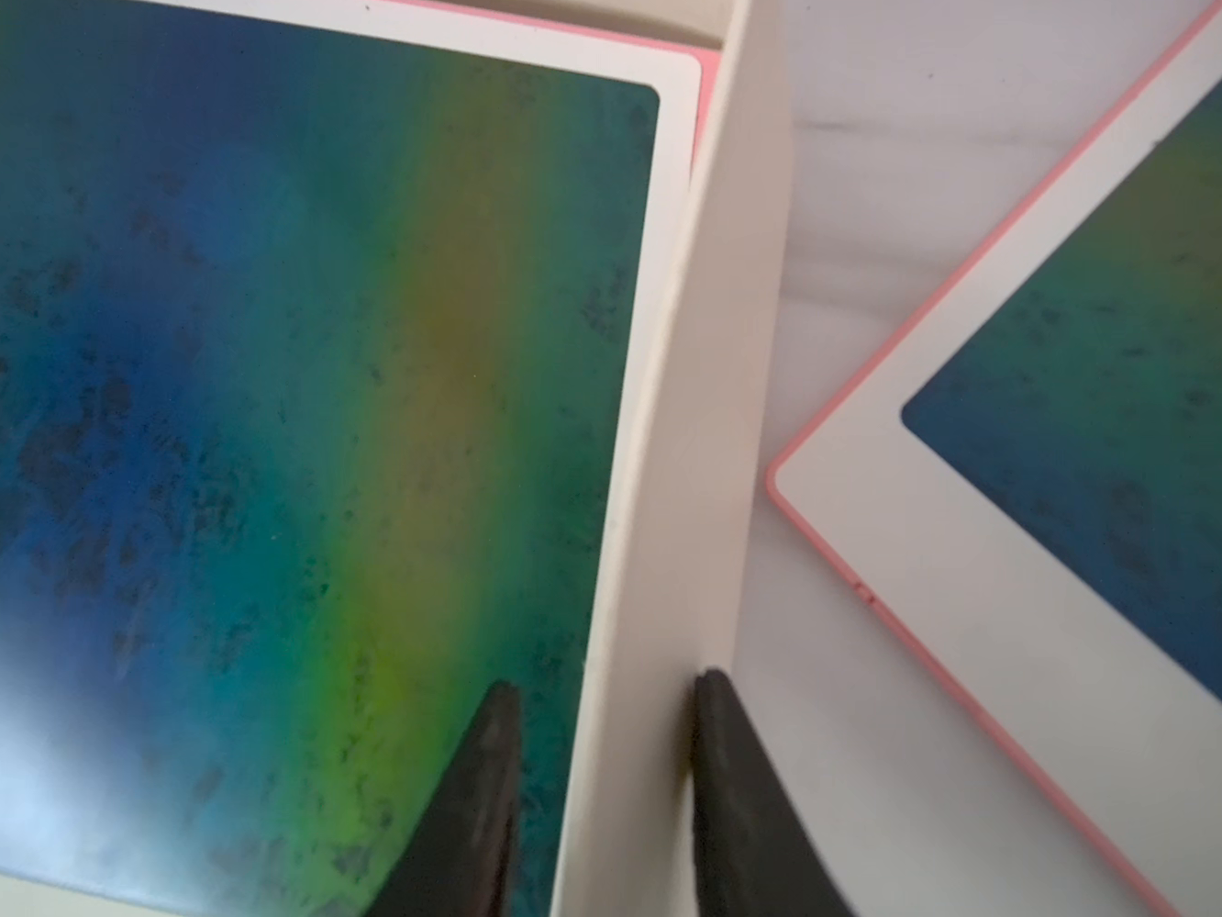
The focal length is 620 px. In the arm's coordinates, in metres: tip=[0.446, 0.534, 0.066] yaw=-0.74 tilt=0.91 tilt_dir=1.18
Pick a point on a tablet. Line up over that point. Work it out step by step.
Tablet: pixel (1147, 481)
Spot straight below the gripper: (672, 704)
Gap right in the picture ≈ 0.088 m
Gap up in the picture ≈ 0.037 m
Picture right, in the arm's axes = (cos(yaw), sin(yaw)) = (cos(-0.74), sin(-0.74)) = (0.738, -0.674)
Picture up, in the arm's axes = (-sin(yaw), cos(yaw)) = (0.674, 0.738)
Move = gap right × picture right + gap up × picture up = 0.088 × (0.738, -0.674) + 0.037 × (0.674, 0.738) = (0.090, -0.032) m
New position = tip + move = (0.446, 0.534) + (0.090, -0.032) = (0.536, 0.502) m
Length of the move = √(0.090² + (-0.032)²) = 0.096 m
Lined up before the move (within 0.02 m)? 0.096 ≥ 0.02, so no
